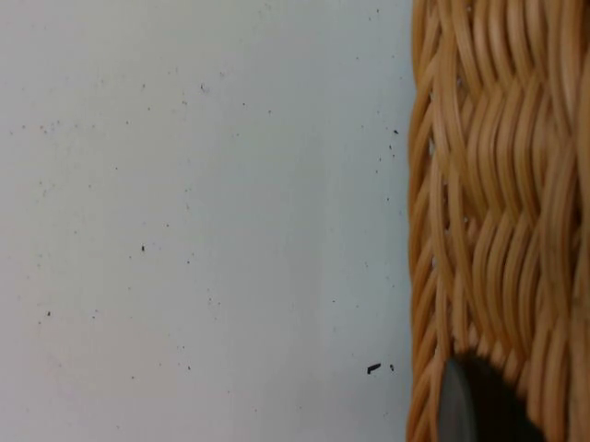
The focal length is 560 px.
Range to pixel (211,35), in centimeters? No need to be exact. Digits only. 21
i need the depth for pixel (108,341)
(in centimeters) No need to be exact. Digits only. 19
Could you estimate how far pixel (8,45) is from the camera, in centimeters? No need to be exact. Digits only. 17
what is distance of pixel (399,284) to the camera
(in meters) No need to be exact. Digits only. 0.27
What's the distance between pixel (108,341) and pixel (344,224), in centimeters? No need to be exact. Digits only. 11
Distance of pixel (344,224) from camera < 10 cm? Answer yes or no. no
